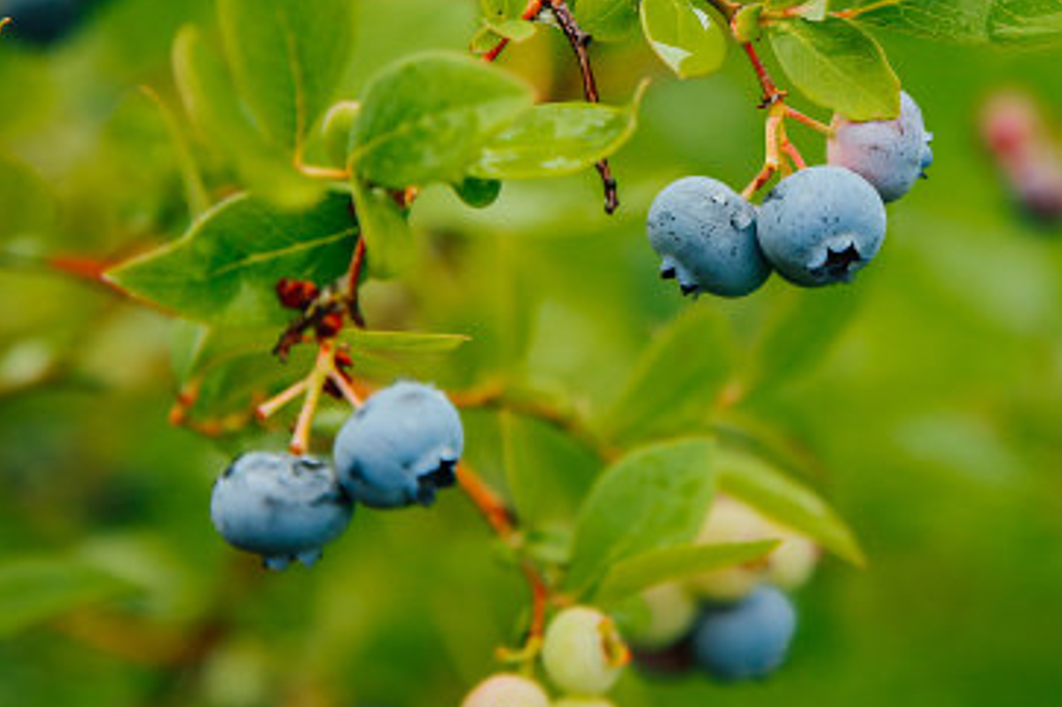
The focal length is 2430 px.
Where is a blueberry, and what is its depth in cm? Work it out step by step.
Location: (280, 506)
Endpoints: (212, 497), (350, 514)
Size in pixels = √((350 − 212)² + (514 − 497)²) = 139 px
Real size ≈ 1.6 cm
Distance = focal length × real size ÷ size in pixels = 2430 × 1.6 ÷ 139 = 28.0 cm
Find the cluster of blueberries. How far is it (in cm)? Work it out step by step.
Location: (793, 212)
Endpoints: (661, 268), (931, 156)
Size in pixels = √((931 − 661)² + (268 − 156)²) = 292 px
Real size ≈ 3.3 cm
Distance = focal length × real size ÷ size in pixels = 2430 × 3.3 ÷ 292 = 27.5 cm
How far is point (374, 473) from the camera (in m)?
0.272
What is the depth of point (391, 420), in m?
0.272
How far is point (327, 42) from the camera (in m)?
0.267
